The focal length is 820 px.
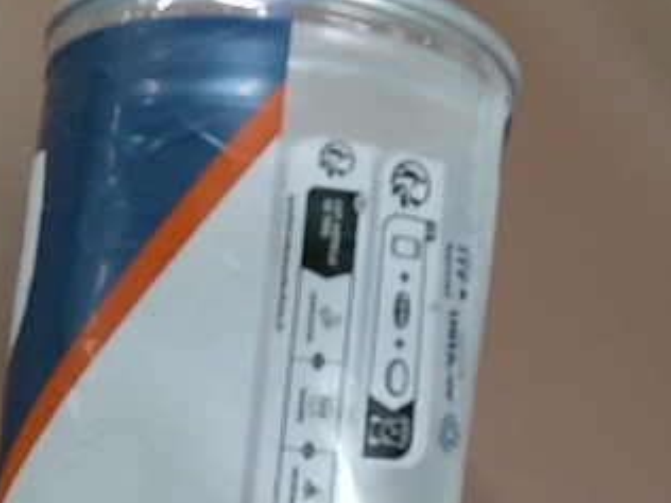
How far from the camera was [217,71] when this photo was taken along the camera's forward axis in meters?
0.10

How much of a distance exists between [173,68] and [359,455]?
0.175 ft

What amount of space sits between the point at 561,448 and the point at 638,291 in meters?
0.07

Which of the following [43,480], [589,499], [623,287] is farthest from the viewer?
[623,287]

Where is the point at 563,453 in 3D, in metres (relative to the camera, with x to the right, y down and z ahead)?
(0.078, 0.070, 0.282)

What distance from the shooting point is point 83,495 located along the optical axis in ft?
0.31

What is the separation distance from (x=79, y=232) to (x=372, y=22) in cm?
4.5

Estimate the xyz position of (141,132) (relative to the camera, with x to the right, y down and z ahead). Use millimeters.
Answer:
(-24, -15, 103)

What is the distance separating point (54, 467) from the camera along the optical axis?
98mm

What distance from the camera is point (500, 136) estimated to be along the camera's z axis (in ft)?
0.40

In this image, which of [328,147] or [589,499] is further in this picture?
[589,499]

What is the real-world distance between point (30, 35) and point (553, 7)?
0.20 meters

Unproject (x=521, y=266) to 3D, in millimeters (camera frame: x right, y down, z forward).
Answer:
(66, 6, 300)

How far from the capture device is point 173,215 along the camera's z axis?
10.1cm

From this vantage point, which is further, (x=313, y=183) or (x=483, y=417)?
(x=483, y=417)

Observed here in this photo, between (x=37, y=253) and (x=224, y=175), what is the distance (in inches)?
1.08

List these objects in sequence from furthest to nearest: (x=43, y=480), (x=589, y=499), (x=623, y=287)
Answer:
1. (x=623, y=287)
2. (x=589, y=499)
3. (x=43, y=480)

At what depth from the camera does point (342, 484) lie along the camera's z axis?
0.10 meters

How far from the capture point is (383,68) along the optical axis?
10.8 centimetres

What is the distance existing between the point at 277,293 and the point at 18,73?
0.732 ft

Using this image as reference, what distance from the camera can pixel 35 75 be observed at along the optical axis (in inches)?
11.31

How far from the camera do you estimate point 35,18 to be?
0.29 m
